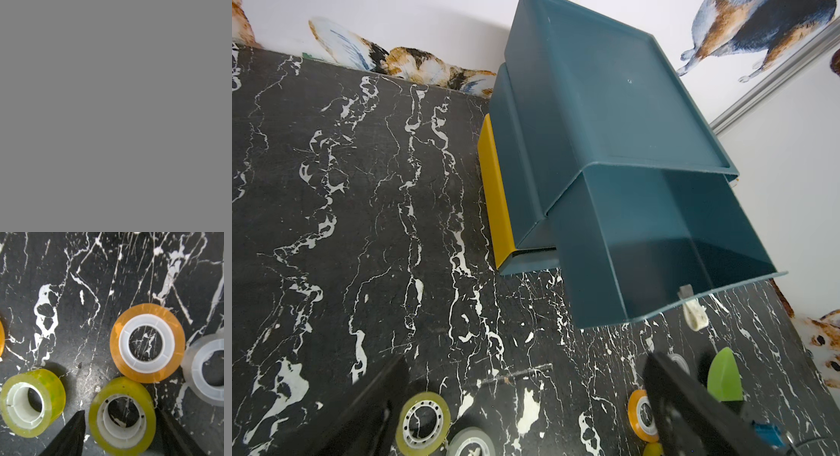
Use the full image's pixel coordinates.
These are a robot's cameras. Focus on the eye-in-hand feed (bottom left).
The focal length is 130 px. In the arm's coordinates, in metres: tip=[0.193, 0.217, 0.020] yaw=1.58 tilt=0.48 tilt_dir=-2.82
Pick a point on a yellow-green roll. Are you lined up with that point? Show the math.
Yellow-green roll: at (122, 386)
Where the gripper would land: (125, 411)
Offset right in the image: about 0.000 m
Offset up in the image: about 0.024 m
Image right, in the arm's axes = (cos(yaw), sin(yaw)) = (cos(1.58), sin(1.58)) = (-0.009, 1.000)
Image up, in the arm's axes = (-sin(yaw), cos(yaw)) = (-1.000, -0.009)
Move = offset right * image right + offset up * image up = 0.000 * (-0.009, 1.000) + 0.024 * (-1.000, -0.009) = (-0.024, 0.000) m
New position = tip + move = (0.193, 0.217) + (-0.024, 0.000) = (0.169, 0.217) m
Length of the move = sqrt((-0.024)^2 + 0.000^2) = 0.024 m
Lined up (within 0.02 m)? 0.024 >= 0.02, so no
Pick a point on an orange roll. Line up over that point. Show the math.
Orange roll: at (147, 309)
Where the gripper would land: (125, 411)
Offset right in the image: about 0.017 m
Offset up in the image: about 0.075 m
Image right, in the arm's axes = (cos(yaw), sin(yaw)) = (cos(1.58), sin(1.58)) = (-0.009, 1.000)
Image up, in the arm's axes = (-sin(yaw), cos(yaw)) = (-1.000, -0.009)
Move = offset right * image right + offset up * image up = 0.017 * (-0.009, 1.000) + 0.075 * (-1.000, -0.009) = (-0.075, 0.016) m
New position = tip + move = (0.193, 0.217) + (-0.075, 0.016) = (0.118, 0.233) m
Length of the move = sqrt((-0.075)^2 + 0.016^2) = 0.077 m
Lined up already (within 0.02 m)? 0.077 >= 0.02, so no
